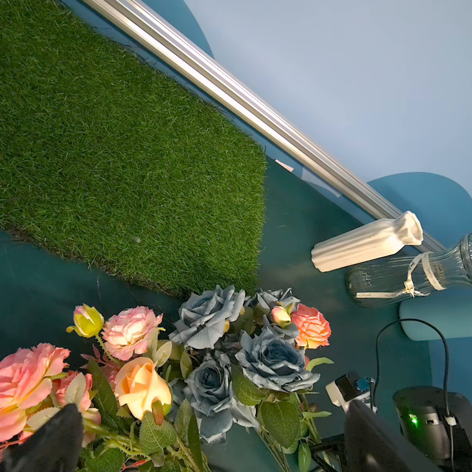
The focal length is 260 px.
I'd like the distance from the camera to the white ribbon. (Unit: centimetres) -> 47.2cm
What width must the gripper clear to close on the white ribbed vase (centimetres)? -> 5.6cm
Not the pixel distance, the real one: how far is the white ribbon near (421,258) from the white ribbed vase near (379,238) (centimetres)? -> 11.7cm
